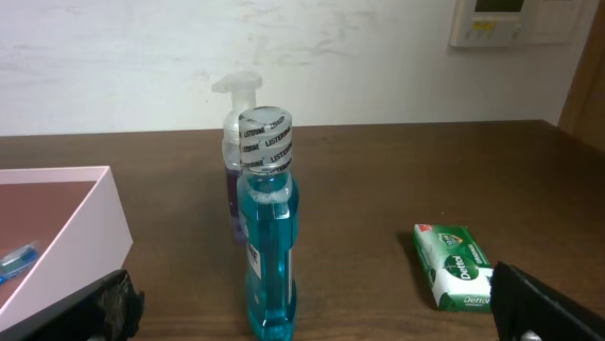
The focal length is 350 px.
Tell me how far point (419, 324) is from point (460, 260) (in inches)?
2.55

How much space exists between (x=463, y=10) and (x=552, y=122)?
332 mm

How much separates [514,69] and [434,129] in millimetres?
187

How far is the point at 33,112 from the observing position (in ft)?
1.880

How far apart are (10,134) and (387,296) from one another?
674 millimetres

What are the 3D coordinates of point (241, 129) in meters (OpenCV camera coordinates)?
(-0.034, -0.023, 0.194)

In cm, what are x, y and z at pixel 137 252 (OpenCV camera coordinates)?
(-16.7, 8.3, 34.7)

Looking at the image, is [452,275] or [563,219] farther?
[563,219]

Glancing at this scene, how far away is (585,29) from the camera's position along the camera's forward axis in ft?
2.025

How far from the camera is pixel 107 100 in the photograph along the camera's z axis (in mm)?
578

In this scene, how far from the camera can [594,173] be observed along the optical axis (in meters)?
0.507

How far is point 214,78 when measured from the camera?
58.1cm

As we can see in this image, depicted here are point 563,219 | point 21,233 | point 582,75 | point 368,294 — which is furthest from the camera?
point 582,75

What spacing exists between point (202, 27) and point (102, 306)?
1.765 ft

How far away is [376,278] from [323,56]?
1.296ft

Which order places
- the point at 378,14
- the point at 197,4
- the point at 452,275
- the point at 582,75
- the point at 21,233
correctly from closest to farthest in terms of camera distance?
the point at 452,275 < the point at 21,233 < the point at 197,4 < the point at 378,14 < the point at 582,75

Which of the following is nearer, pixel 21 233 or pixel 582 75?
pixel 21 233

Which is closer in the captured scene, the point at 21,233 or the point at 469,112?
the point at 21,233

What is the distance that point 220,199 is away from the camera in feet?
1.423

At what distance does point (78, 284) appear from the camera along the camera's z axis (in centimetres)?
25.2

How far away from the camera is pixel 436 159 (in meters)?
0.536

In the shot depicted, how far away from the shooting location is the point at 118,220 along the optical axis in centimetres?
32.8

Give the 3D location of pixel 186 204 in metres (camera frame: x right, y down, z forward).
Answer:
(-0.142, 0.041, 0.421)
